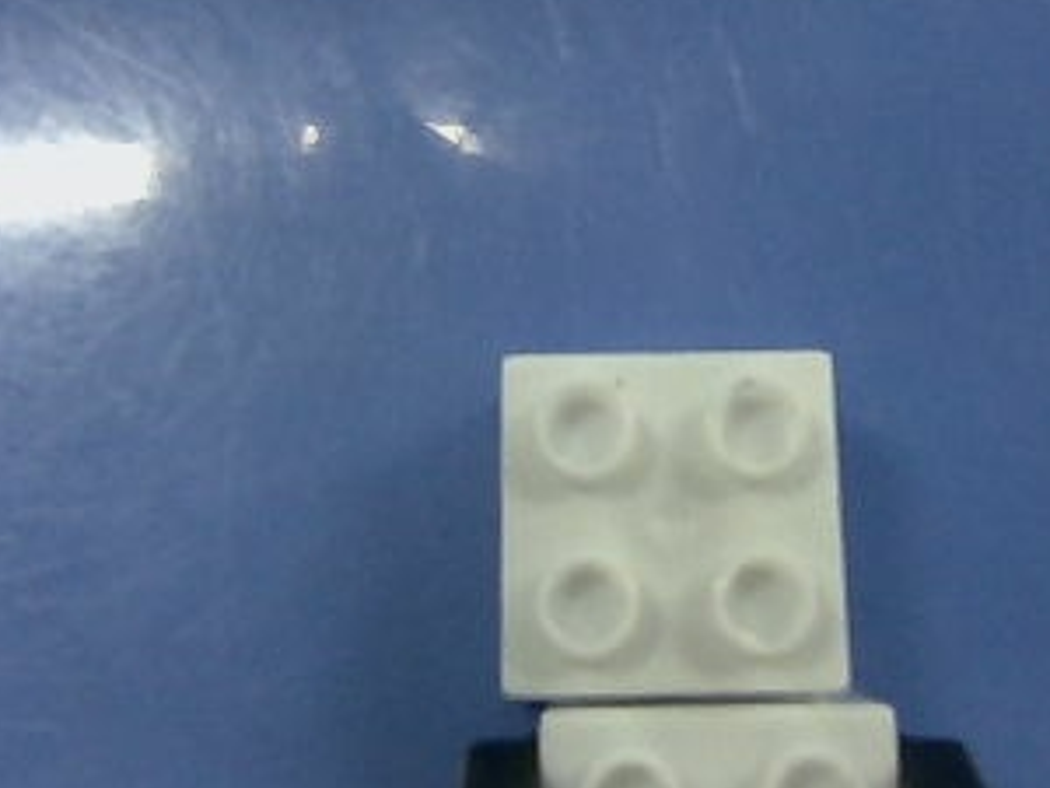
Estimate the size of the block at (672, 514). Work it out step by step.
Physical size ≈ 3.1 cm
Endpoints: (670, 356), (676, 696)
Size in pixels = √((676 - 670)² + (696 - 356)²) = 340 px
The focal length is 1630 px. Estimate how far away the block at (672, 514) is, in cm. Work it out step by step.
Distance = focal length × physical size / size in pixels = 1630 × 3.1 / 340 = 14.9 cm
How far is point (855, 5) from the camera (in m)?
0.189
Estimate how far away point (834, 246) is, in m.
0.181
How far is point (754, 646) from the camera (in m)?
0.147
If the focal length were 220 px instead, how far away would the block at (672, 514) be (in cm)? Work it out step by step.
Distance = focal length × physical size / size in pixels = 220 × 3.1 / 340 = 2.0 cm
